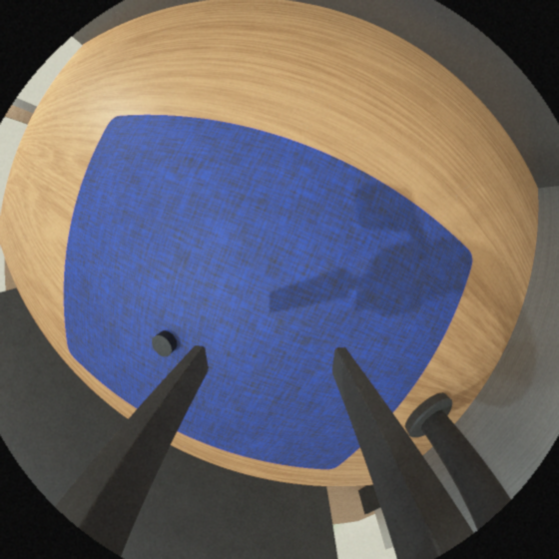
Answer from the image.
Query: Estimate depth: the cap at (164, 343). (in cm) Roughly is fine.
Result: around 18 centimetres
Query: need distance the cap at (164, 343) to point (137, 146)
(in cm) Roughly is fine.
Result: around 23 centimetres
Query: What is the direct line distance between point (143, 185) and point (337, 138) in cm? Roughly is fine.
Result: around 21 centimetres
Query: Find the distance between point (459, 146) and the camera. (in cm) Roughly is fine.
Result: around 15 centimetres
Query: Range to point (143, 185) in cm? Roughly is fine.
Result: around 16 centimetres
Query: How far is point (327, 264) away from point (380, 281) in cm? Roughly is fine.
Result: around 6 centimetres
